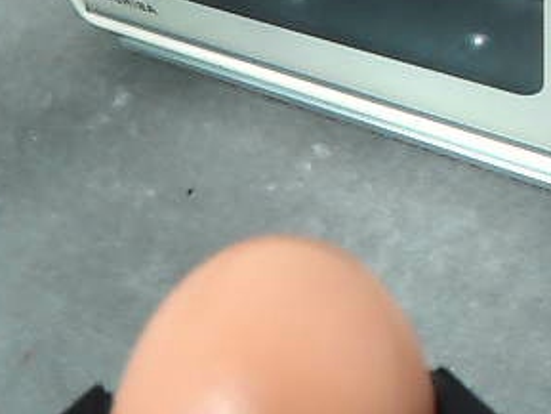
(1) Is it point (548,109) or point (159,111) that's closer to the camera?
Solution: point (548,109)
(2) From the camera, how far is point (20,128)? No need to be exact. Don't use digits.
Solution: nineteen inches
(3) Need to know if point (235,96) is further from the camera than point (183,403). (Y/N)
Solution: Y
(4) I'd like to know the distance between point (20,128) and point (159,111). No need to be exact. Don't use digits.
Solution: three inches
(5) Looking at this photo, what's the depth of point (386,245)? No need to be exact. Don't use digits.
Solution: fifteen inches
